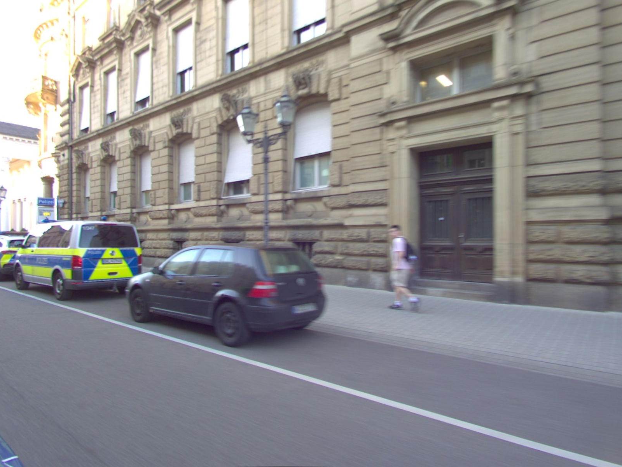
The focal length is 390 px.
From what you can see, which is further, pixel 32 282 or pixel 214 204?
pixel 214 204

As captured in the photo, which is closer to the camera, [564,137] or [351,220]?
[564,137]

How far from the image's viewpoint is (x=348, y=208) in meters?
11.6

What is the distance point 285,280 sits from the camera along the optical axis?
5349 millimetres

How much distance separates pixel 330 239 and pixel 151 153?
481 inches

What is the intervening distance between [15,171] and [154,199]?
78124 millimetres

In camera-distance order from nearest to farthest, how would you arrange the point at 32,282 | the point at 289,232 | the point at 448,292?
the point at 448,292 < the point at 32,282 < the point at 289,232

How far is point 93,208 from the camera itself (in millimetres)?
22279

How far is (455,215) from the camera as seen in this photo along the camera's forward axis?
1006 centimetres

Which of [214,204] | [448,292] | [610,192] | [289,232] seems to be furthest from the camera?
[214,204]

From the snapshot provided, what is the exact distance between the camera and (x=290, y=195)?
512 inches

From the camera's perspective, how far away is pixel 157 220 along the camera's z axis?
1793 centimetres

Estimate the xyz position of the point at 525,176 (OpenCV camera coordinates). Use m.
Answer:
(4.55, -1.18, 8.58)

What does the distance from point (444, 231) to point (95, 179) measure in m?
20.1

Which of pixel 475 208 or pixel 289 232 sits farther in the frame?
pixel 289 232

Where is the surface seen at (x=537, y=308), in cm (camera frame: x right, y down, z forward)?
(457, 148, 819)

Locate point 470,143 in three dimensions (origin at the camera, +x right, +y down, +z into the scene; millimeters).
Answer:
(3869, -2145, 9735)

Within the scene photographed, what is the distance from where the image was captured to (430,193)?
409 inches

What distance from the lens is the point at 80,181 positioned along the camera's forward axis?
78.8 ft

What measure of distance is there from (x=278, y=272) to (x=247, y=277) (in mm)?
695

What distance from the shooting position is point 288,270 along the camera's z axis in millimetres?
5901

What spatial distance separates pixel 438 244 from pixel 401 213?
4.07 ft

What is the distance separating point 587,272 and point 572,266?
27 cm
